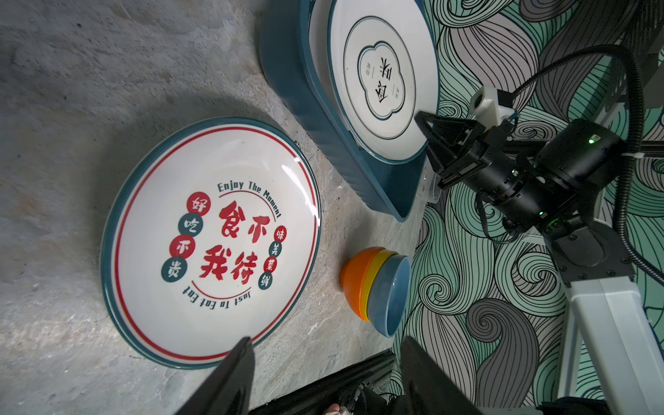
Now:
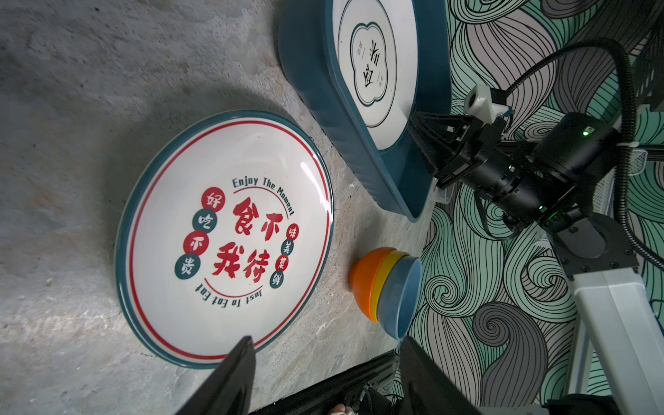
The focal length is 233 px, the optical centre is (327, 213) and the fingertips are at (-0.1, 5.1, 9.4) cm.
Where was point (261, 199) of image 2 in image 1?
[248, 202]
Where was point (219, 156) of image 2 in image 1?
[203, 162]
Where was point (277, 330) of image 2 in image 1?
[266, 330]
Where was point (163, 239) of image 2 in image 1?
[148, 243]
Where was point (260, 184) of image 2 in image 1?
[246, 187]
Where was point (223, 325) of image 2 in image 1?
[212, 326]
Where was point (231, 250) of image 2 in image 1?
[218, 253]
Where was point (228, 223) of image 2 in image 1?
[214, 226]
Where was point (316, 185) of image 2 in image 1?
[301, 188]
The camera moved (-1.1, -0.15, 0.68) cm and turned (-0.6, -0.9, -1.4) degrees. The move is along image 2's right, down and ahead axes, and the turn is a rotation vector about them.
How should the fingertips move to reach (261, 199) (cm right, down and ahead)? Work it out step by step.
Match in image 1: (248, 202)
Lens distortion: small
Corrected for the turn = (248, 202) rotated by (0.6, 0.9, 1.4) degrees = (252, 198)
Shift in x = 252 - 261 = -9 px, too small to triangulate
Depth ≈ 21.2 cm
Right of the camera = (x - centre x) * depth / focal length = (261 - 327) * 21.2 / 233 = -6.0 cm
Down from the camera = (y - centre y) * depth / focal length = (199 - 213) * 21.2 / 233 = -1.3 cm
Offset = (right, down, depth) - fingertips = (-6.0, -1.3, 21.2) - (-0.1, 5.1, 9.4) = (-5.9, -6.4, 11.8) cm
Between the fingers? no
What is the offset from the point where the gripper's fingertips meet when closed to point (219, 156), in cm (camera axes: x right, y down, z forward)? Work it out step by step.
Match in image 1: (203, 162)
Lens distortion: small
Corrected for the turn = (203, 162) rotated by (0.6, 0.9, 1.4) degrees = (209, 157)
Shift in x = 209 - 219 = -10 px
Pixels from centre = 209 - 327 = -118 px
Depth = (focal length * move right - pixels from centre * move ahead) / shift = (233 * (-1.1) - (-118) * 0.68) / (-10) = (-256.3 - (-80.24)) / (-10) = -176.06 / (-10) = 17.6 cm
Right of the camera ≈ -8.1 cm
Down from the camera ≈ -4.0 cm
Offset = (right, down, depth) - fingertips = (-8.1, -4.0, 17.6) - (-0.1, 5.1, 9.4) = (-8.0, -9.1, 8.2) cm
Between the fingers? no
